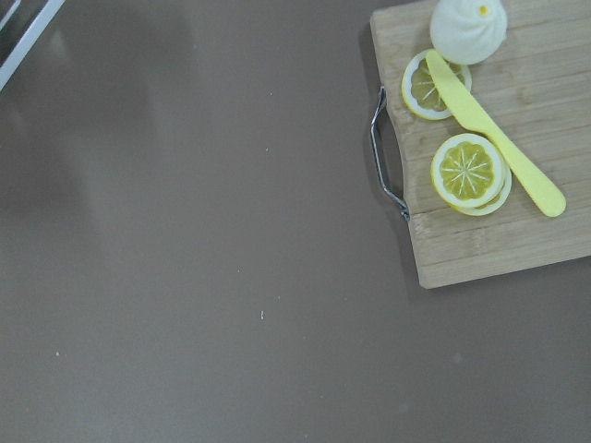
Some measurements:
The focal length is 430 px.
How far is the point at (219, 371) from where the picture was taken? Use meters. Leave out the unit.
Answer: 0.383
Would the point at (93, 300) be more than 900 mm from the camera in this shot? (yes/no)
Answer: no
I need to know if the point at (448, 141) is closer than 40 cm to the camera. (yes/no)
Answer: yes
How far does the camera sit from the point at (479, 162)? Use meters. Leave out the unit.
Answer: 0.347
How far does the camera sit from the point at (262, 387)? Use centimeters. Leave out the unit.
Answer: 38.3
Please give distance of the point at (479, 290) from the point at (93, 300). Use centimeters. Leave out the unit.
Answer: 34.3
